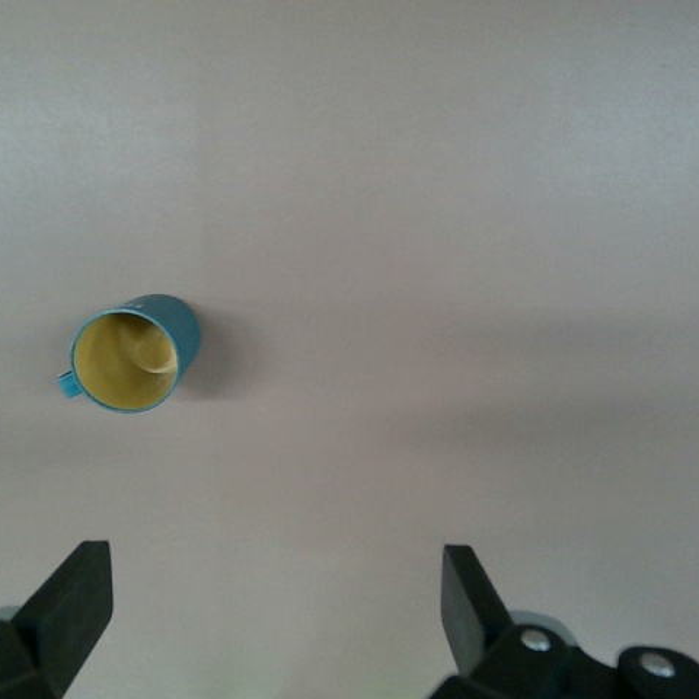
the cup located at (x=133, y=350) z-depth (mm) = 511
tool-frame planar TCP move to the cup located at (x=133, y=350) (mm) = left by 155, up by 21
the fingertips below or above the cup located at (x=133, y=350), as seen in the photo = below
